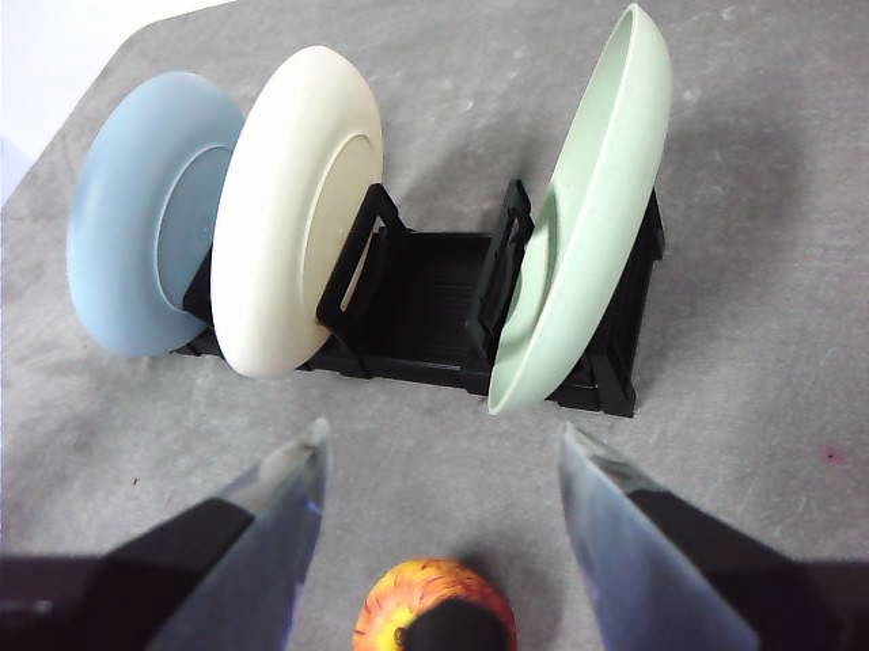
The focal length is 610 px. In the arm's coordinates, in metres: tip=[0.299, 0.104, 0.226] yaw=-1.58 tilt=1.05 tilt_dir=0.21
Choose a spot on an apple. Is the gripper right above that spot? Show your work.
Apple: pixel (417, 583)
Where the gripper would land: (598, 627)
Gap right in the image ≈ -0.068 m
Gap up in the image ≈ 0.010 m
Image right, in the arm's axes = (cos(yaw), sin(yaw)) = (cos(-1.58), sin(-1.58)) = (-0.009, -1.000)
Image up, in the arm's axes = (-sin(yaw), cos(yaw)) = (1.000, -0.009)
Move = gap right × image right + gap up × image up = -0.068 × (-0.009, -1.000) + 0.010 × (1.000, -0.009) = (0.011, 0.068) m
New position = tip + move = (0.299, 0.104) + (0.011, 0.068) = (0.310, 0.172) m
Length of the move = √(0.011² + 0.068²) = 0.069 m
Lined up (within 0.02 m)? 0.069 ≥ 0.02, so no
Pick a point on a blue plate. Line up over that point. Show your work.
Blue plate: pixel (143, 216)
Where the gripper would land: (598, 627)
Gap right in the image ≈ -0.223 m
Gap up in the image ≈ 0.216 m
Image right, in the arm's axes = (cos(yaw), sin(yaw)) = (cos(-1.58), sin(-1.58)) = (-0.009, -1.000)
Image up, in the arm's axes = (-sin(yaw), cos(yaw)) = (1.000, -0.009)
Move = gap right × image right + gap up × image up = -0.223 × (-0.009, -1.000) + 0.216 × (1.000, -0.009) = (0.218, 0.221) m
New position = tip + move = (0.299, 0.104) + (0.218, 0.221) = (0.517, 0.325) m
Length of the move = √(0.218² + 0.221²) = 0.310 m
Lined up before the move (within 0.02 m)? 0.310 ≥ 0.02, so no
